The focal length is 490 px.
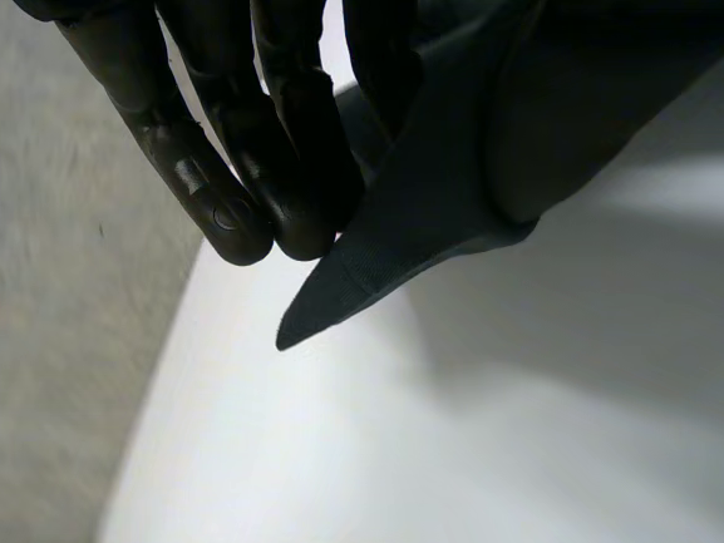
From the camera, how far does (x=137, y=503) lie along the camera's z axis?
484 millimetres

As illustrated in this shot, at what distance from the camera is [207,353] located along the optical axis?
0.462 meters

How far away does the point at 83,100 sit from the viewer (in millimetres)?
467

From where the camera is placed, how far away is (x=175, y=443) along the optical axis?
45.6cm

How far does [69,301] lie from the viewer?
1.613 feet

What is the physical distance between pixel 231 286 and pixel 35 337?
204 millimetres

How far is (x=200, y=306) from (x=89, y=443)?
0.195 metres

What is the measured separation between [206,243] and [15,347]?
0.206 metres

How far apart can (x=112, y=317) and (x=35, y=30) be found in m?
0.280

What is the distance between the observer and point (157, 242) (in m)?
0.527

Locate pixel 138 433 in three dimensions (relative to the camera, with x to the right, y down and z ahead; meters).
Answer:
(-0.244, 0.177, 0.537)

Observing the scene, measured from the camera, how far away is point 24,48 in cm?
43.5

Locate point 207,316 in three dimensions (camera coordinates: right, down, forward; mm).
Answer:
(-153, 45, 488)

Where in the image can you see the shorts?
(390, 230)

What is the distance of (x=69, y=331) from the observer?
0.497 m
